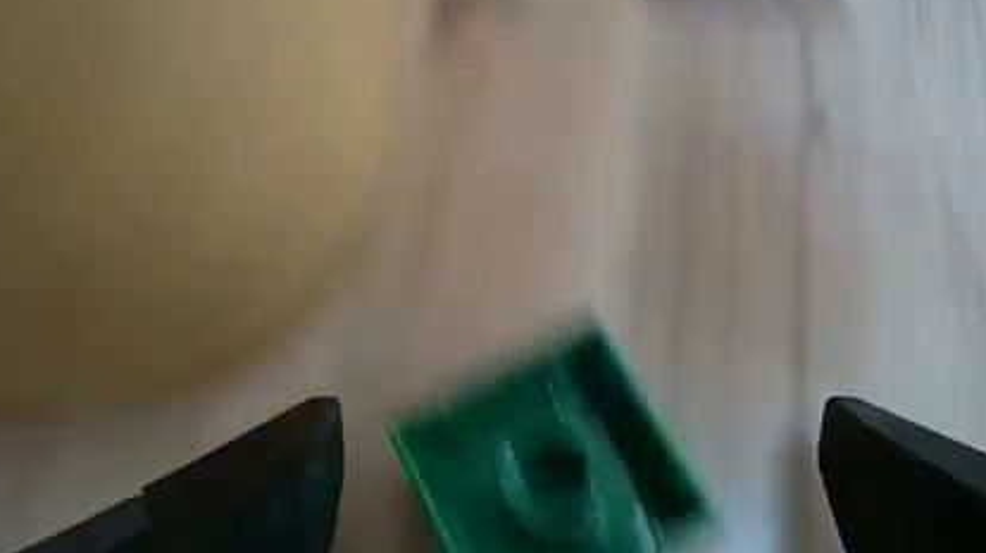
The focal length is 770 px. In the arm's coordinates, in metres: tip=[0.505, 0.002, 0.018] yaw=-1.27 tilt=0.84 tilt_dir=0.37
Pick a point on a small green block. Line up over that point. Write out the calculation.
Small green block: at (551, 475)
Spot straight below the gripper: (581, 432)
Offset right in the image ≈ -0.005 m
Offset up in the image ≈ -0.008 m
Image right, in the arm's axes = (cos(yaw), sin(yaw)) = (cos(-1.27), sin(-1.27)) = (0.296, -0.955)
Image up, in the arm's axes = (-sin(yaw), cos(yaw)) = (0.955, 0.296)
Move = offset right * image right + offset up * image up = -0.005 * (0.296, -0.955) + (-0.008) * (0.955, 0.296) = (-0.009, 0.002) m
New position = tip + move = (0.505, 0.002) + (-0.009, 0.002) = (0.496, 0.004) m
Length of the move = sqrt((-0.009)^2 + 0.002^2) = 0.009 m
Already lined up (within 0.02 m)? 0.009 < 0.02, so yes
